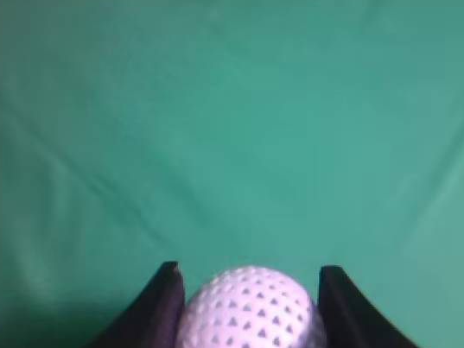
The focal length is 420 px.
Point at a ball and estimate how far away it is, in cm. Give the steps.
Position in the image: (252, 337)
Edges: (178, 329), (324, 329)
Apparent size = 324 - 178 = 146 px
True size ≈ 3.4 cm
Depth = focal length × true size / apparent size = 420 × 3.4 / 146 = 9.8 cm
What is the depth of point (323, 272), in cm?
11.2
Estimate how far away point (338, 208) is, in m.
0.285
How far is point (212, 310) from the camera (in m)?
0.095
